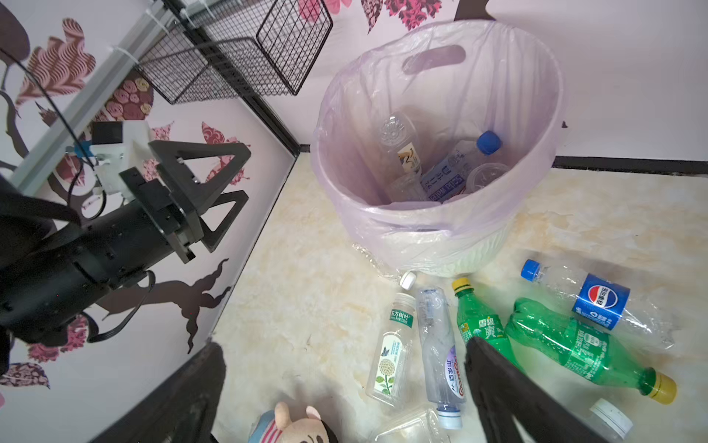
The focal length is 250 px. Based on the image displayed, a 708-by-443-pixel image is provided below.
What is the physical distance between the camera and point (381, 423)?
417mm

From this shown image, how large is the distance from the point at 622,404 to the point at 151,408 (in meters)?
0.509

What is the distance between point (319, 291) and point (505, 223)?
0.407 metres

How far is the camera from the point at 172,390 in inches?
2.77

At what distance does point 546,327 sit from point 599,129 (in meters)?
0.337

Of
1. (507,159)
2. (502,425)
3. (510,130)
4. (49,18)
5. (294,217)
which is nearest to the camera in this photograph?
(502,425)

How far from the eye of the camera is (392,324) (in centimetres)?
43.0

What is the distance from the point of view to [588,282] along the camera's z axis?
33.8cm

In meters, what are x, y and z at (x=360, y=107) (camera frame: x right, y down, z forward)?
(0.026, -0.152, 0.392)

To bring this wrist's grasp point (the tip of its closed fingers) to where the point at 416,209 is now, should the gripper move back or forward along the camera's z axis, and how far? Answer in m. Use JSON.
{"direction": "forward", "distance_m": 0.134}

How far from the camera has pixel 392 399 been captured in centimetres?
37.2

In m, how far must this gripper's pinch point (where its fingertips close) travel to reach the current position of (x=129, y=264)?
0.218

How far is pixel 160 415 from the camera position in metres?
0.064

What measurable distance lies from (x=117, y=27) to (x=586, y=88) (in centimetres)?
82.7

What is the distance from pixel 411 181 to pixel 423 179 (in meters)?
0.039

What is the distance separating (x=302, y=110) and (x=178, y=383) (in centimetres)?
70.8

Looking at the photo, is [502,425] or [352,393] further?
[352,393]

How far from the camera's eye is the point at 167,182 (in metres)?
0.201

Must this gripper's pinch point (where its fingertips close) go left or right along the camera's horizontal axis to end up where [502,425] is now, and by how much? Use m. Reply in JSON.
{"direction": "right", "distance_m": 0.051}

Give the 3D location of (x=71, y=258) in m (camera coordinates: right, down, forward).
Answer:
(-0.211, 0.035, 0.193)

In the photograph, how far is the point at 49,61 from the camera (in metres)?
0.413

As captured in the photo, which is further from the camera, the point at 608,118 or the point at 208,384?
the point at 608,118

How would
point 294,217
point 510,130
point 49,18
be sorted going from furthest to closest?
1. point 294,217
2. point 49,18
3. point 510,130

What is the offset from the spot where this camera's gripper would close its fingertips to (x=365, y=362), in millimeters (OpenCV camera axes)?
(43, 217, 373)

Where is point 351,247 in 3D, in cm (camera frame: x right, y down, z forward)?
(1.9, 8.2, 58.7)

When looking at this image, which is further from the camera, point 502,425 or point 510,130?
point 510,130

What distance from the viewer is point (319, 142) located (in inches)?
13.01
